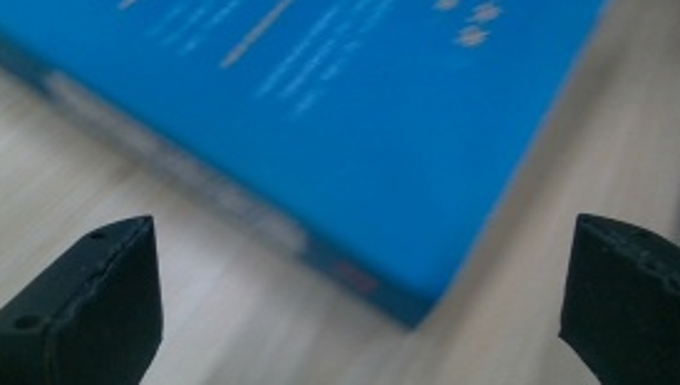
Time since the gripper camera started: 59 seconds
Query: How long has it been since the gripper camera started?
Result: It has been 59 seconds since the gripper camera started.
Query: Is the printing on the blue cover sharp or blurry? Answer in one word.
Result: Blurry
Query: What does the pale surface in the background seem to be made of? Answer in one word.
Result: Wood
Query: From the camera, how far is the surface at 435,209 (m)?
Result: 0.137 m
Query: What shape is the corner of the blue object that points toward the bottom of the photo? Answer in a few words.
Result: A sharp, pointed corner
